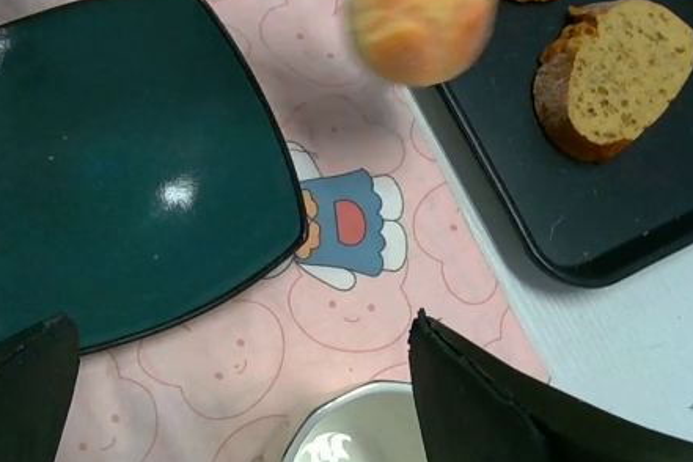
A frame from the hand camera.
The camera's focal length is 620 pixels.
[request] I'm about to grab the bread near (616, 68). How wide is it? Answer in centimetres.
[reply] About 7.6 centimetres.
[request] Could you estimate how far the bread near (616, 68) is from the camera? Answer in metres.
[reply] About 0.362 metres.
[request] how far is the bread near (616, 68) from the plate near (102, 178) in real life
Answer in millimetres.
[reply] About 304 millimetres.
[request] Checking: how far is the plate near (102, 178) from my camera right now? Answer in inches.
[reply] About 12.7 inches.
